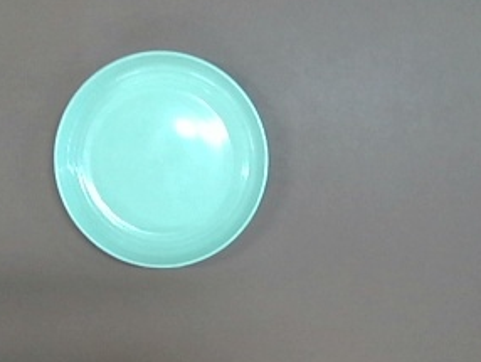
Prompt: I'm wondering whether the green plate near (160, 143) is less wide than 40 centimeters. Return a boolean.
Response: true

